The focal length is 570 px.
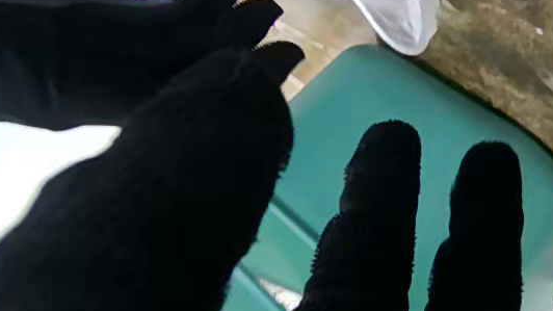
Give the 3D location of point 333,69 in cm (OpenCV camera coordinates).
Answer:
(3.0, -4.6, 30.1)

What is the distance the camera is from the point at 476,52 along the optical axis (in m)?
0.213

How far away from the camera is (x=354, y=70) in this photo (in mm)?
291

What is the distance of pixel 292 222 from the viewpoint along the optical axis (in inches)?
9.90

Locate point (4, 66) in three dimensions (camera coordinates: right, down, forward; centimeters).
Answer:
(-8.7, -3.1, 21.5)

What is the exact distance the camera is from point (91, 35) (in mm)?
226

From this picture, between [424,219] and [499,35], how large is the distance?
8.6 cm

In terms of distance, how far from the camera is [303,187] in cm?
25.9

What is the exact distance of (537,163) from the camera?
23.8 cm

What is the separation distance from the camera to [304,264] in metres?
0.241

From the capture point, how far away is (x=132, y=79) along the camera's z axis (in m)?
0.228

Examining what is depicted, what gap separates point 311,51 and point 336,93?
0.614ft

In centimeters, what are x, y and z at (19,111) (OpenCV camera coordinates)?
(-8.6, -1.6, 22.6)

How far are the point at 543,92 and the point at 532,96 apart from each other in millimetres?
10

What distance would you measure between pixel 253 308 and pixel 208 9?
0.121 meters

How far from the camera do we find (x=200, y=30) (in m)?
0.236

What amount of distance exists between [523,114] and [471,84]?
1.18 inches
